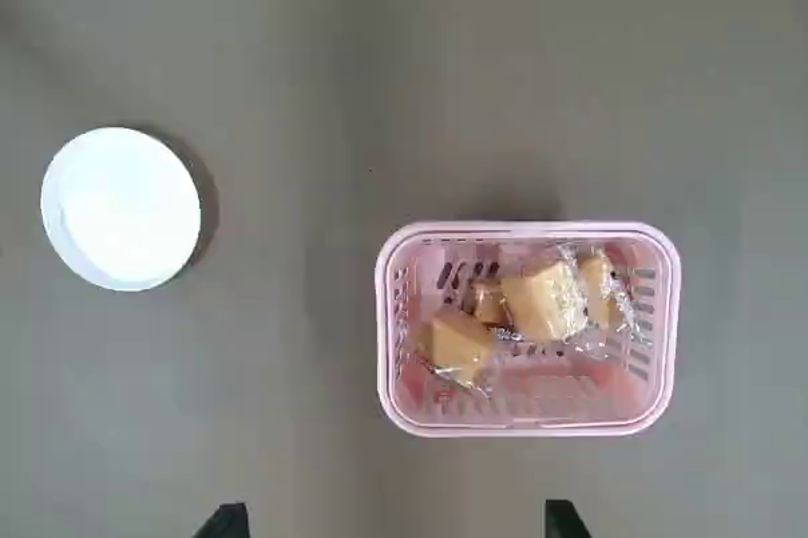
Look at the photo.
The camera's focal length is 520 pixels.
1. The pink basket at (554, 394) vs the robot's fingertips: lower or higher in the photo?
higher
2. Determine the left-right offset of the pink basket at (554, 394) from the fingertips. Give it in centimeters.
right: 14.6 centimeters
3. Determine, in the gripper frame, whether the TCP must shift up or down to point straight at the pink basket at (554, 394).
down
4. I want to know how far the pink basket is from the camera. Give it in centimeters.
57.7 centimeters
